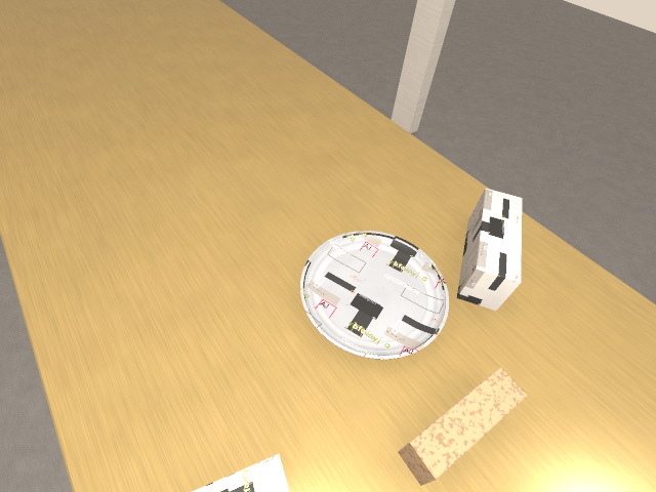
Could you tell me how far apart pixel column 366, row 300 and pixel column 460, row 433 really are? 16.0 centimeters
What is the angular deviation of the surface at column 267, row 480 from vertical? 90 deg
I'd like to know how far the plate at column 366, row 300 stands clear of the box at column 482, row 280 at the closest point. 1.4 centimeters
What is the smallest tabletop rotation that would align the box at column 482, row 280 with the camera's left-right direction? 70 deg
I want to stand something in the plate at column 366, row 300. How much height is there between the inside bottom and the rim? 0.9 centimeters
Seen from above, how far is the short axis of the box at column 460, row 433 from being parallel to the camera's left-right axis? 52 deg
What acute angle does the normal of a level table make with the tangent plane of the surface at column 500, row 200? 90 deg
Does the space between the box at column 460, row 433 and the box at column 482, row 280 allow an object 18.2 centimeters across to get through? no
